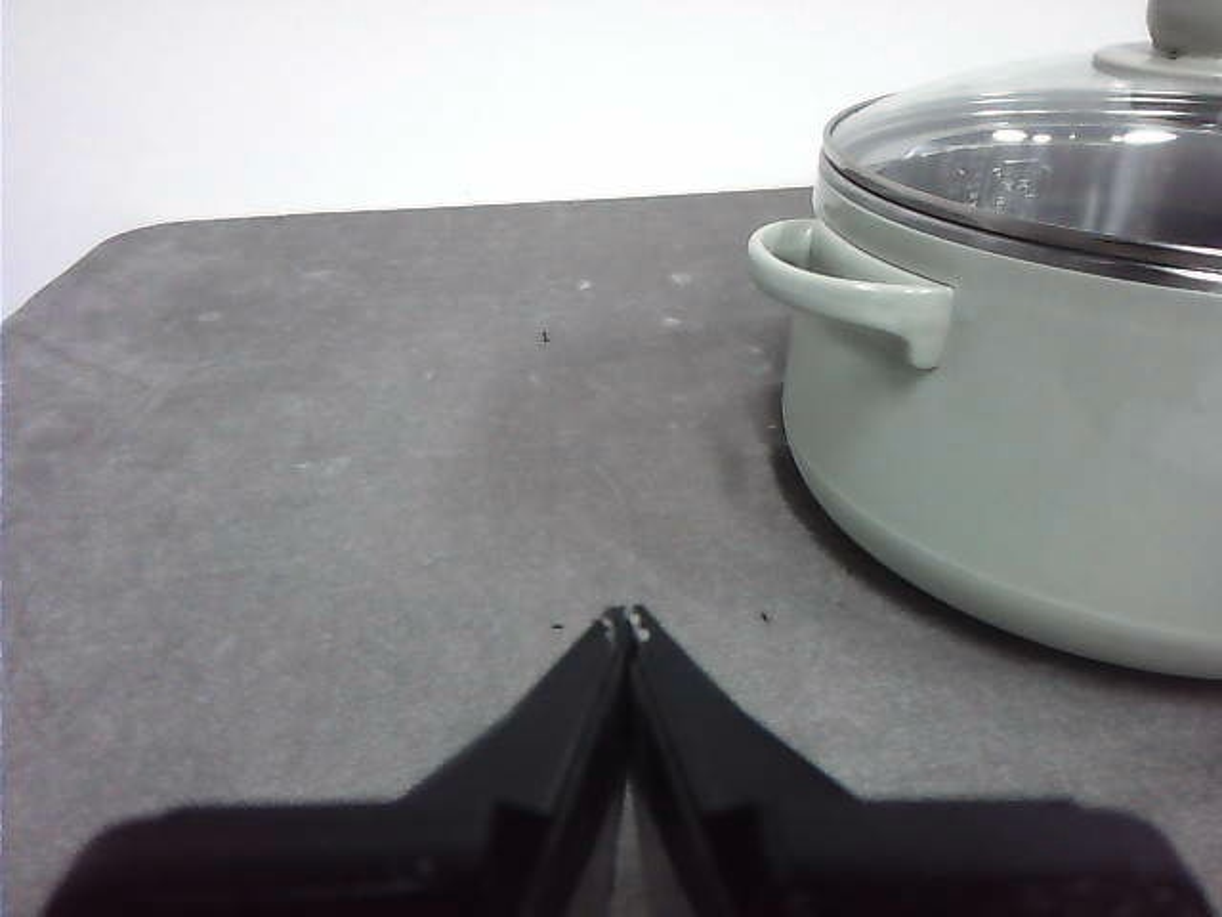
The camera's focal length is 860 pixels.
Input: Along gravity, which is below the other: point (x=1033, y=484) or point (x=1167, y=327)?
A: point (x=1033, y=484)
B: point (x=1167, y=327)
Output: A
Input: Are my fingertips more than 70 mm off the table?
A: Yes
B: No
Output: A
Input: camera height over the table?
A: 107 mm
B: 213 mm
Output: B
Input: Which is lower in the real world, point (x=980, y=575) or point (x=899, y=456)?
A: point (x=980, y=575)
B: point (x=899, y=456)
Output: A
